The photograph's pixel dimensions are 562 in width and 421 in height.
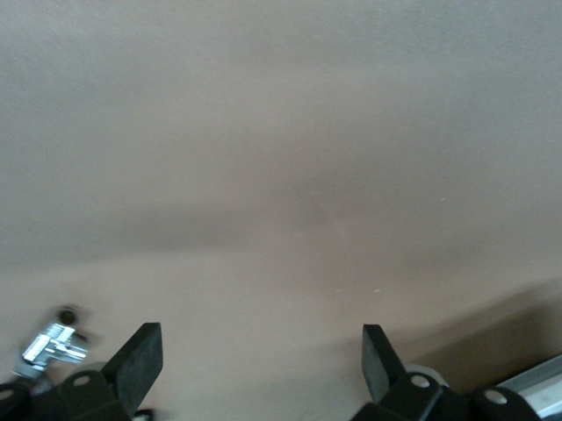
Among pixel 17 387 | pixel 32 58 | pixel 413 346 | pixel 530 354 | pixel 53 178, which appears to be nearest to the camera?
pixel 17 387

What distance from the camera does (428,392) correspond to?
0.324 ft

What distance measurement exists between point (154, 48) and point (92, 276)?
0.166m

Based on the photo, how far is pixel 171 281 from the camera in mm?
260

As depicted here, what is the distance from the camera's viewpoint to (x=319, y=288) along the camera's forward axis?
0.285 metres

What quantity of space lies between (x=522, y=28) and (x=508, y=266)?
7.76 inches

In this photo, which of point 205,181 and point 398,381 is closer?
point 398,381

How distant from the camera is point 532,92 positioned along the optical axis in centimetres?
23.0

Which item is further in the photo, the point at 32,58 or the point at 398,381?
the point at 32,58

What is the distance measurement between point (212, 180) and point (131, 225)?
65 mm

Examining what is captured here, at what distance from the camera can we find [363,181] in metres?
0.244

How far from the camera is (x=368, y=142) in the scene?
0.755 ft

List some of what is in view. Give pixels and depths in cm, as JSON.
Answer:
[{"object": "chrome fitting", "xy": [52, 345], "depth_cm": 25.2}]

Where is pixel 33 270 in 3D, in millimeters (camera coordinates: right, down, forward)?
(-177, 40, 239)

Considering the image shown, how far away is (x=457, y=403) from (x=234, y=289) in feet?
0.637

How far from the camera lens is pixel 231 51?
0.193 metres

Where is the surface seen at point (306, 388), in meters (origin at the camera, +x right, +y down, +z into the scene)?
(0.023, 0.177, 0.345)

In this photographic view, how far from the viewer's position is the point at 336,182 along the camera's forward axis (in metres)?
0.241
